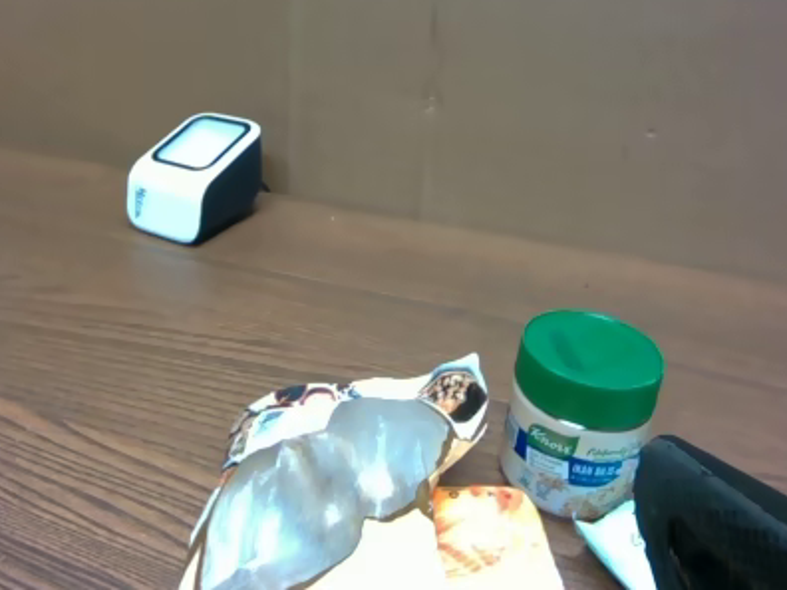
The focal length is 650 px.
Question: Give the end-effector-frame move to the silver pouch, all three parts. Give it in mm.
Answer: 11 mm right / 146 mm down / 143 mm forward

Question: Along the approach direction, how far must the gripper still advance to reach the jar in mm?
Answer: ~157 mm

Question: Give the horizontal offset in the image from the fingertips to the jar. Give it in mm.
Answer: 114 mm right

